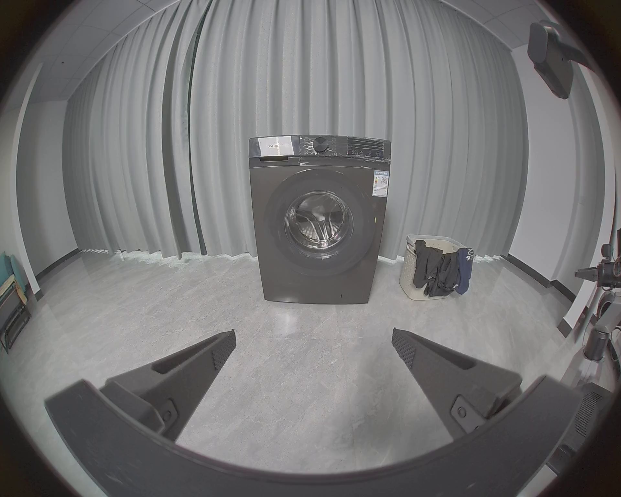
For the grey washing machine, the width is 58.4 cm.
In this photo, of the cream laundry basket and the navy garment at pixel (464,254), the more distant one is the cream laundry basket.
